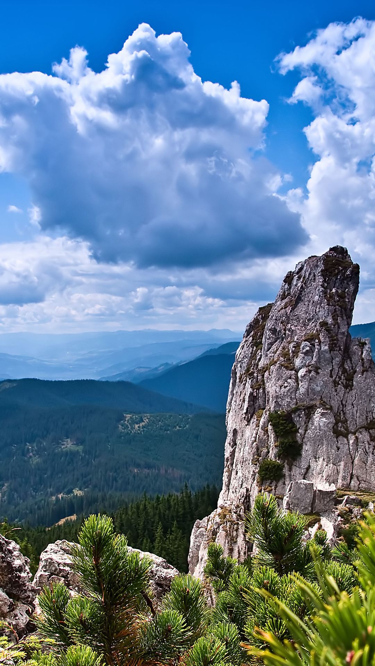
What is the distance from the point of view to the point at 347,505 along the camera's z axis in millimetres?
32031

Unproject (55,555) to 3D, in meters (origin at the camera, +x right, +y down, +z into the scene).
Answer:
(-5.95, 10.04, 16.83)

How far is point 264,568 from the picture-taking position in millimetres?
5895

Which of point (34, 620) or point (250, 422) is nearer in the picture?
point (34, 620)

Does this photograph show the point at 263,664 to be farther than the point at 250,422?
No

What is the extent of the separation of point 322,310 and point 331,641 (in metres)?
47.9

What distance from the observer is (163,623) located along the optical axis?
16.4ft

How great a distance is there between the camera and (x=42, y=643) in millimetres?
6863

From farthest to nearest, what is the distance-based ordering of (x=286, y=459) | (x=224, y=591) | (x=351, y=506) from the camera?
1. (x=286, y=459)
2. (x=351, y=506)
3. (x=224, y=591)

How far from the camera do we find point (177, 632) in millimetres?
4980

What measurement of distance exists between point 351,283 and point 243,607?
4809 centimetres

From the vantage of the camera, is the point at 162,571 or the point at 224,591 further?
the point at 162,571

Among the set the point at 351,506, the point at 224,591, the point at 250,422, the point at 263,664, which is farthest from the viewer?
the point at 250,422

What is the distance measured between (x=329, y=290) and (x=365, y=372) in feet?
37.6

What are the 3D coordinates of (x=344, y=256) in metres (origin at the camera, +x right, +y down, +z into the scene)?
(21.58, -10.54, 51.31)

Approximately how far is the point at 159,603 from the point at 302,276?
50.3 m

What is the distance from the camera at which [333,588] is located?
2465mm

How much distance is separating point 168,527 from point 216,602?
7288 centimetres

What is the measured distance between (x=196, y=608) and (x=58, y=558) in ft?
44.5

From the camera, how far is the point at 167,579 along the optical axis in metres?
16.5

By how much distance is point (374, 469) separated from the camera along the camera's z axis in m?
36.7

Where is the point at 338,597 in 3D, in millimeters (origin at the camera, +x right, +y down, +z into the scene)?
(936, 1645, 2312)

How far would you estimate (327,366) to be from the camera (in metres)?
43.3
